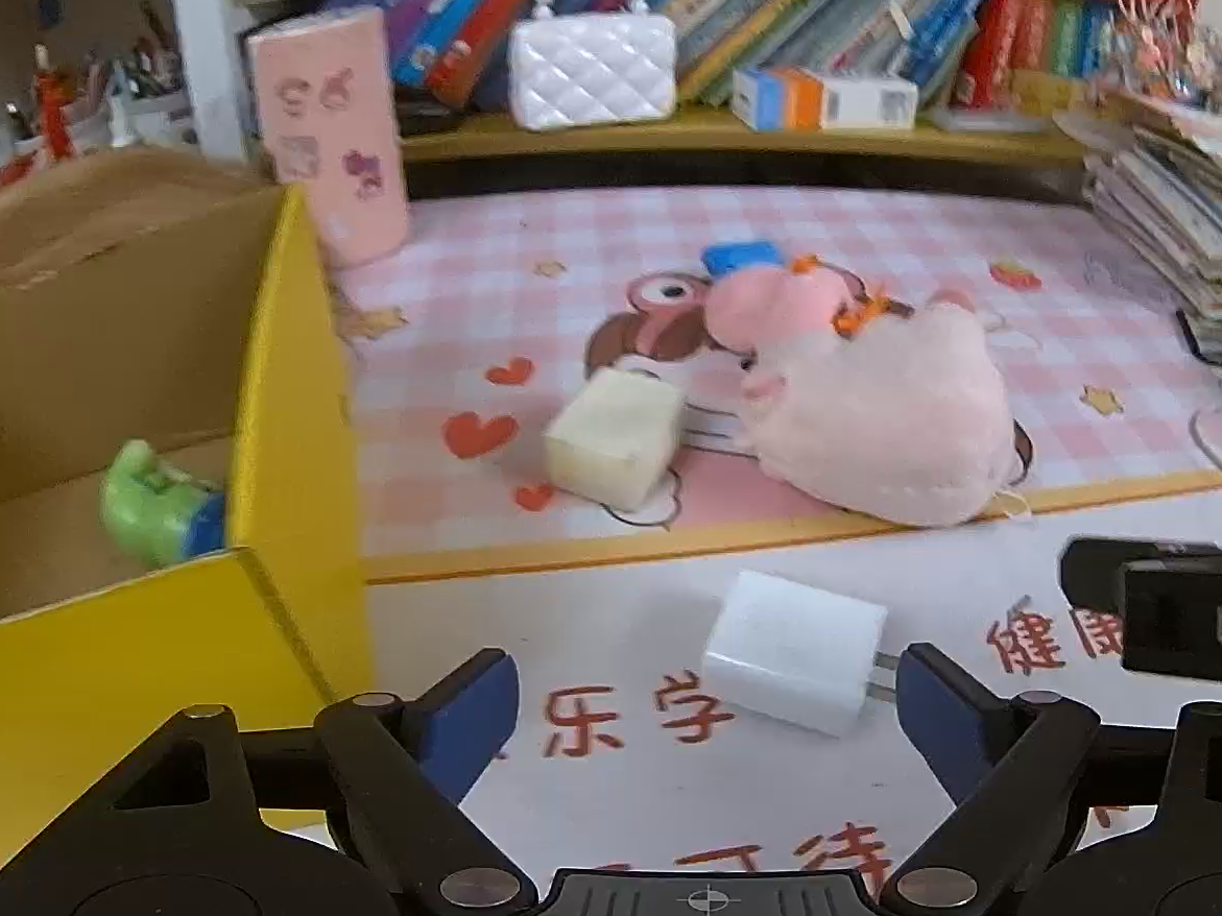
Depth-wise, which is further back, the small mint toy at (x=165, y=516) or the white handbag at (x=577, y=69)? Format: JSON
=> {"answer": "white handbag"}
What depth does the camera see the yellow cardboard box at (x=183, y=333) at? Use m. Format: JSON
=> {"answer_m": 0.280}
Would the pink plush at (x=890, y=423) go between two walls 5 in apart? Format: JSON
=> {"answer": true}
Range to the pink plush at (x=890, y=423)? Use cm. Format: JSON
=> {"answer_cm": 26.4}
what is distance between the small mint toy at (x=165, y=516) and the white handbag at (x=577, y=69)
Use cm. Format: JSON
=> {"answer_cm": 42.6}
